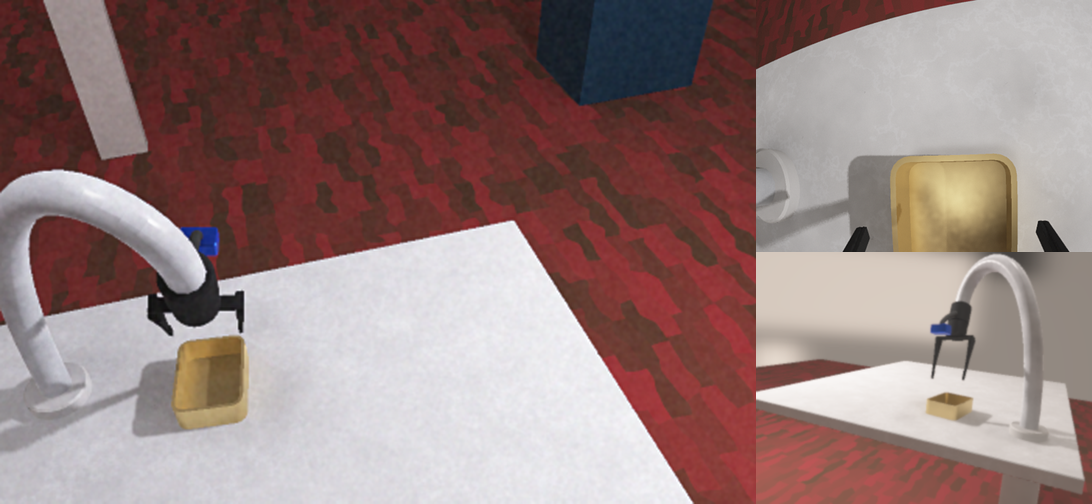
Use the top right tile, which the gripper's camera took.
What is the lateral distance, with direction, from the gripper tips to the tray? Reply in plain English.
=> 0.4 centimeters to the right, approximately.
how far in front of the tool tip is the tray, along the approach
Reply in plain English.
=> Roughly 7.9 centimeters ahead of the tips.
